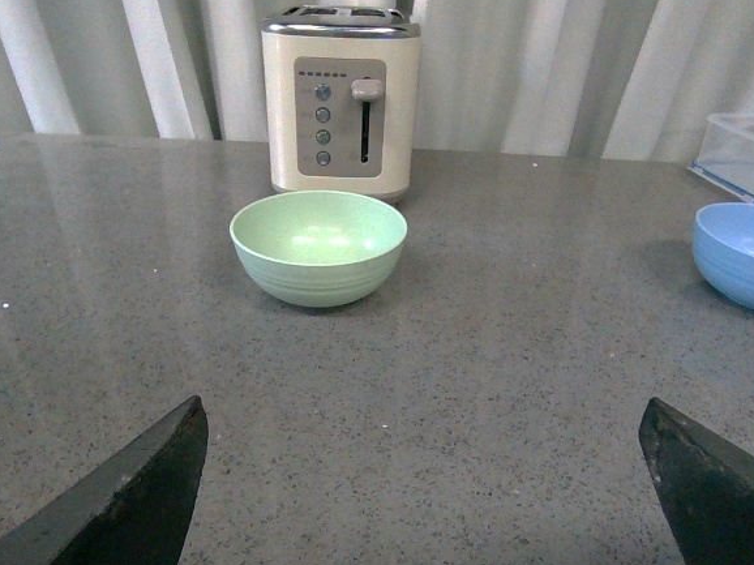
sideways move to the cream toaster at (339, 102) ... Left: 3.7 centimeters
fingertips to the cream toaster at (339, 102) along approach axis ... 44.5 centimeters
